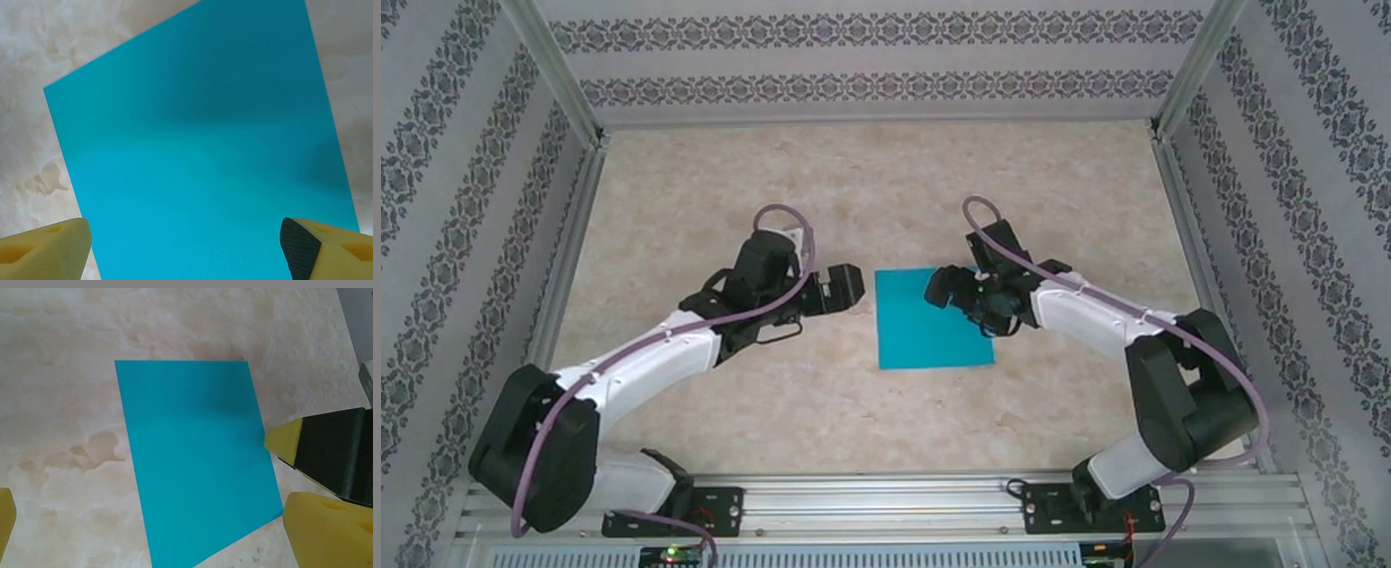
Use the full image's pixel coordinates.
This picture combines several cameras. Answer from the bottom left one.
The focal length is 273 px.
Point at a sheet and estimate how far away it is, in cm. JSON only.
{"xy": [197, 457], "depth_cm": 26.7}
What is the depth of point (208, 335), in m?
0.315
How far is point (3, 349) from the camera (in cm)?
19.2
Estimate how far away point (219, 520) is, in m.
0.265
